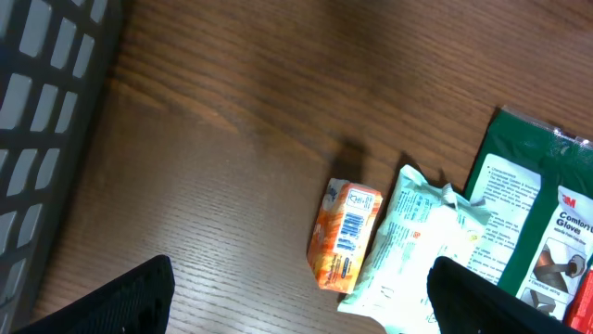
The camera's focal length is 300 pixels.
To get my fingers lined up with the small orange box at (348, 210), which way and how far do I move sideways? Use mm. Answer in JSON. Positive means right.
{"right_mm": 34}

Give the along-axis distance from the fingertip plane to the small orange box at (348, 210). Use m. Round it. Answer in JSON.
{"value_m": 0.10}

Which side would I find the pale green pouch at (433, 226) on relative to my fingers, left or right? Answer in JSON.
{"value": "right"}

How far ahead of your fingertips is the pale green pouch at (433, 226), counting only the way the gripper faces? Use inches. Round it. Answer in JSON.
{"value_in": 5}

